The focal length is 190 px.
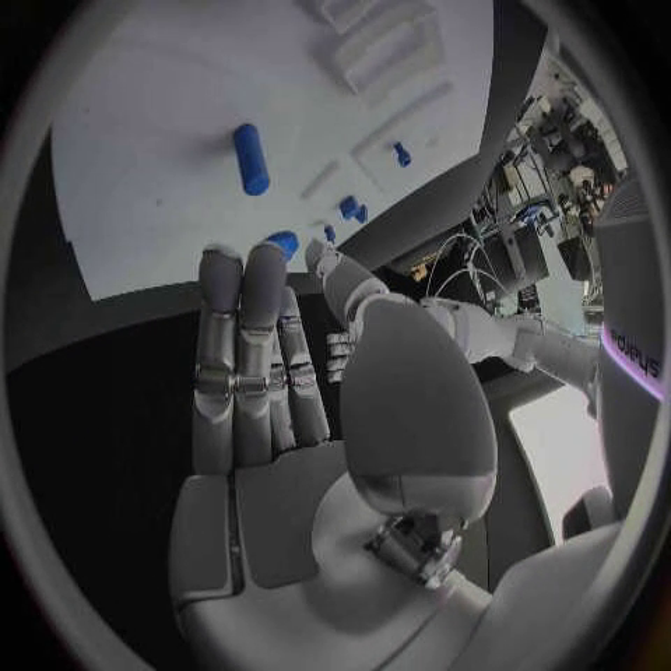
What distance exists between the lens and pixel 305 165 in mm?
148

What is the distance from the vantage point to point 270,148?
11.6cm

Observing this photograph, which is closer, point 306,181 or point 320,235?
point 306,181

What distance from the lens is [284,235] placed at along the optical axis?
23.3cm

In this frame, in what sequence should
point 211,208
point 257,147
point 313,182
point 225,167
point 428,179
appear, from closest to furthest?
point 257,147 → point 225,167 → point 211,208 → point 313,182 → point 428,179

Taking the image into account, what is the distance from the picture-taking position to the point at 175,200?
0.11m

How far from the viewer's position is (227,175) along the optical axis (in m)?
0.12

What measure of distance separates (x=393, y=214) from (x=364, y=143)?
208mm

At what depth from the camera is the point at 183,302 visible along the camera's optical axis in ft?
0.85

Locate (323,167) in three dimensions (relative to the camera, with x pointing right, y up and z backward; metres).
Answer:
(-0.006, 0.132, -0.158)

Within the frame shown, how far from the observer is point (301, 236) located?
27.0 cm

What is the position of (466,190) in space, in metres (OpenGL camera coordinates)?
(0.302, 0.255, -0.304)

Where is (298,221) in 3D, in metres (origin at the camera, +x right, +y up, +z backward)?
(-0.041, 0.119, -0.229)

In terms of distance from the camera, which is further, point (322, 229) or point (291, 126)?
point (322, 229)

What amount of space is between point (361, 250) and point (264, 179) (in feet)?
1.32

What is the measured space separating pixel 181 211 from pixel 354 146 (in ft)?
0.54

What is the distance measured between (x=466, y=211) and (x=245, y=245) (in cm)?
60.8

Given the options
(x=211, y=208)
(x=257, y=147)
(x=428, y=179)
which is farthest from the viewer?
(x=428, y=179)

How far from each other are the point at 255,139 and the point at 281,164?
55mm

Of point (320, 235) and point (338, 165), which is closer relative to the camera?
point (338, 165)

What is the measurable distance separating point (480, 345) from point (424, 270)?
1845 mm

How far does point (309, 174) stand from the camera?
161mm

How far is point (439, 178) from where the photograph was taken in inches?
9.48
